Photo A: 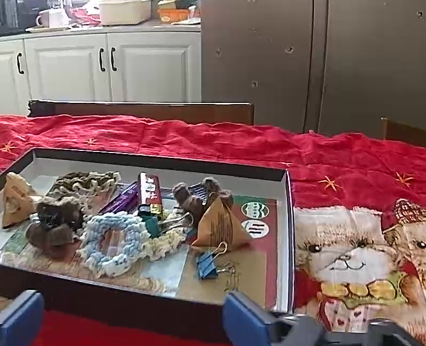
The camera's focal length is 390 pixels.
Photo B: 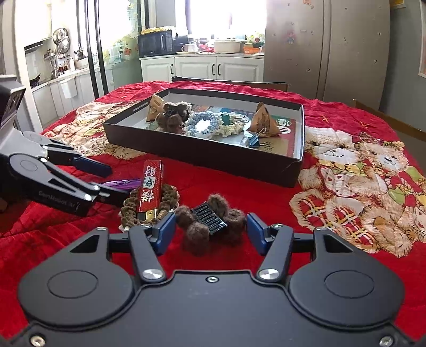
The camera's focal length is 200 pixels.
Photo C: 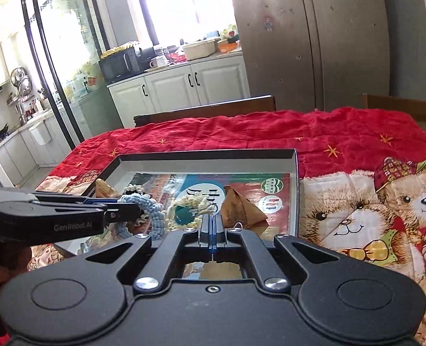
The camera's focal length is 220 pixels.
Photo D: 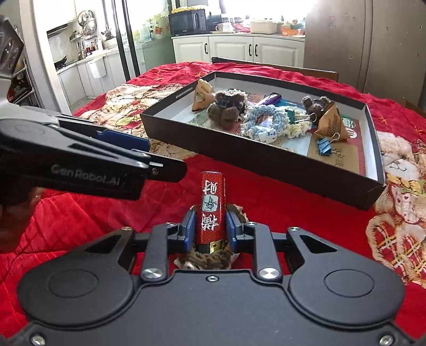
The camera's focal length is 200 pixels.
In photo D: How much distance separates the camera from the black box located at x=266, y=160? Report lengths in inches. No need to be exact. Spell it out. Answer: eight inches
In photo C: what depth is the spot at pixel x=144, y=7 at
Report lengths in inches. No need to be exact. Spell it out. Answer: sixty-six inches
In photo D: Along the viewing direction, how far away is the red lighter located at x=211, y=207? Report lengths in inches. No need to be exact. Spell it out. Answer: five inches
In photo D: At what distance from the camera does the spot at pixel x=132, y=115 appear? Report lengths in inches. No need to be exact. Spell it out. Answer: fourteen inches
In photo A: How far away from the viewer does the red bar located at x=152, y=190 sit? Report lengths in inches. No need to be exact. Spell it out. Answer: sixteen inches
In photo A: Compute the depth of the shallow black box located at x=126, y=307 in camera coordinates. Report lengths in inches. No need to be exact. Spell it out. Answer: eleven inches
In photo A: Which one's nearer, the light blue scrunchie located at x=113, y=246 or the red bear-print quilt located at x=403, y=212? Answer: the light blue scrunchie
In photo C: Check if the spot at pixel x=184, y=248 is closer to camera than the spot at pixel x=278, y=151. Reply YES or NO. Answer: YES
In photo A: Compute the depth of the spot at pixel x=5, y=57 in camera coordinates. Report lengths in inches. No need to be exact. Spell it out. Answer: seventy inches
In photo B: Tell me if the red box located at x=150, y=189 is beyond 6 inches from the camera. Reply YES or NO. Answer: YES
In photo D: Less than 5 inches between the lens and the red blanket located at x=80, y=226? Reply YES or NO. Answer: NO
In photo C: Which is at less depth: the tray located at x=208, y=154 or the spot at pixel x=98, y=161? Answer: the tray located at x=208, y=154
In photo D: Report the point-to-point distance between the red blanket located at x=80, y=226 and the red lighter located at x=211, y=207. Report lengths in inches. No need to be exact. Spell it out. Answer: six inches
